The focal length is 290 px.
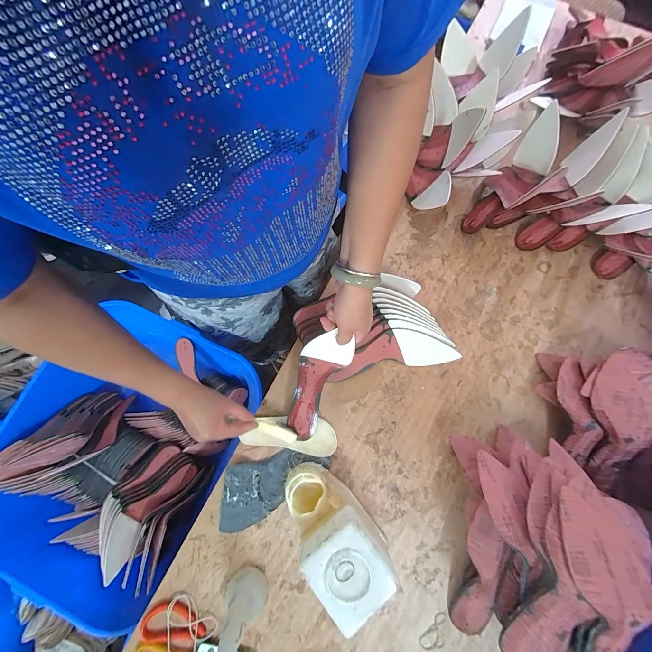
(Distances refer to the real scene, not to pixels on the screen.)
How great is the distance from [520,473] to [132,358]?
59.1 cm

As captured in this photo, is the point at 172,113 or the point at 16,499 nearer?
the point at 172,113

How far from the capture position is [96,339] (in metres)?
0.348

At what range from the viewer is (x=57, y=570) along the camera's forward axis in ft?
2.048

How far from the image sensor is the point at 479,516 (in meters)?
0.458

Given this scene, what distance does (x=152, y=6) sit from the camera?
5.19 inches

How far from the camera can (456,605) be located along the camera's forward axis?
1.581 feet

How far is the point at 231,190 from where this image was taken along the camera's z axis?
209 mm

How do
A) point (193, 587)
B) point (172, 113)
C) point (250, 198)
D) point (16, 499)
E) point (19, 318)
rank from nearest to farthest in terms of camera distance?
1. point (172, 113)
2. point (250, 198)
3. point (19, 318)
4. point (193, 587)
5. point (16, 499)

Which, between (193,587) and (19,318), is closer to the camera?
(19,318)

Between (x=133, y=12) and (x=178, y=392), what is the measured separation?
389mm

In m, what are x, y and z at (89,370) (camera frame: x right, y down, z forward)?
(-0.285, 0.054, 0.350)

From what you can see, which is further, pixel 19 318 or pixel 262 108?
pixel 19 318

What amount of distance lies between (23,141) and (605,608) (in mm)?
645

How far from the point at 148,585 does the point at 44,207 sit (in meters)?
0.749

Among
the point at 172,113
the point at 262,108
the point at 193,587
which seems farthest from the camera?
the point at 193,587

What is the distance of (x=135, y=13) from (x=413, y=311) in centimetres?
48.6

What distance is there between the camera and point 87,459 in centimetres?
70.4

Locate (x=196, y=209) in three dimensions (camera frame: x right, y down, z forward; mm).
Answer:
(-90, -81, 202)

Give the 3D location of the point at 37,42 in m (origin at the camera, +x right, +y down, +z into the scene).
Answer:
(-0.120, -0.118, 0.121)

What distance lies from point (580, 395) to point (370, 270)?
0.461 m

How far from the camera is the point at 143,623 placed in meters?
0.488

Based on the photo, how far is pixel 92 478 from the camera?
0.705 metres
